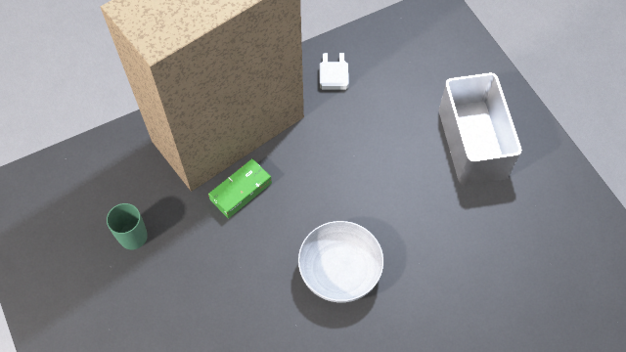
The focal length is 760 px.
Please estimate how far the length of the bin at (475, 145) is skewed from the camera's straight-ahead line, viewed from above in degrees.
Approximately 9 degrees.
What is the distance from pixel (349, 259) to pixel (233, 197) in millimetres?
Approximately 155 millimeters.
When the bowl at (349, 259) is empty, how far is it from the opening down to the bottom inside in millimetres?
Approximately 27 millimeters.
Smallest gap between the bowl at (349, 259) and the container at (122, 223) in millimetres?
Approximately 180 millimeters.
